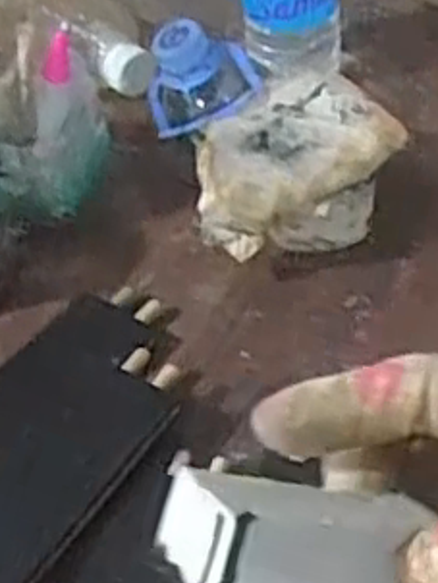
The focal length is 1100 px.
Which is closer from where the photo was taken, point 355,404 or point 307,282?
point 355,404

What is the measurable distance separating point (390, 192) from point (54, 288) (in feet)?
0.69

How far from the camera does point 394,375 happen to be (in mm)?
278

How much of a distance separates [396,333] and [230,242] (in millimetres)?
107

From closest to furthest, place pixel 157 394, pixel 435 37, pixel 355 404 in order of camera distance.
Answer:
pixel 355 404 < pixel 157 394 < pixel 435 37

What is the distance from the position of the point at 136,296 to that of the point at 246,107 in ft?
0.41

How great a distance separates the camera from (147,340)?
0.60 meters

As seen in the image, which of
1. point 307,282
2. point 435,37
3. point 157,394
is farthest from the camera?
point 435,37

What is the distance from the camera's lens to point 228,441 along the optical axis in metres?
0.55

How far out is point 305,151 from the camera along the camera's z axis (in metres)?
0.60

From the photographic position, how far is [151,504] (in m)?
0.53

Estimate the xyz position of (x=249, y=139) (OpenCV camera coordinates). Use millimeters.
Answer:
(17, -84, 611)

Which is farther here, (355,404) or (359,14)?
(359,14)

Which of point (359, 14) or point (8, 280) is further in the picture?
point (359, 14)

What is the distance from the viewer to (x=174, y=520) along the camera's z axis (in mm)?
259

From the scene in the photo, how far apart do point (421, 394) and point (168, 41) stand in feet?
1.36

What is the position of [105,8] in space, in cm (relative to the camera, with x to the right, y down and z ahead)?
(-7.9, -19.8, 77.6)

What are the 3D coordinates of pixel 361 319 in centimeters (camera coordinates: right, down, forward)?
(8.0, 1.6, 60.6)

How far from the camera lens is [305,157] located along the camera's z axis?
1.965ft

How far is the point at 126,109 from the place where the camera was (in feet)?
2.35

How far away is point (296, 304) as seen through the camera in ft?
2.02

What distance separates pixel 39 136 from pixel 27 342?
11.5 centimetres

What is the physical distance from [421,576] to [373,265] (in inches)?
14.95
